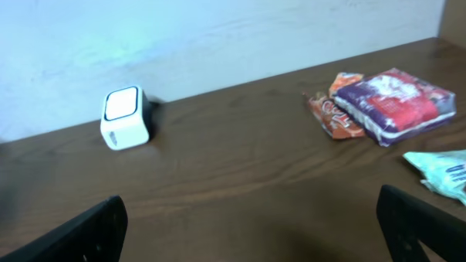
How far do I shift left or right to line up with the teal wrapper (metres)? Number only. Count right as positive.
0.242
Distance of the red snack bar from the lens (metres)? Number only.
0.425
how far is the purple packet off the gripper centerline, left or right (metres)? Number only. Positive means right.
0.240
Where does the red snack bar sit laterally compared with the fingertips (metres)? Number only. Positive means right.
0.152
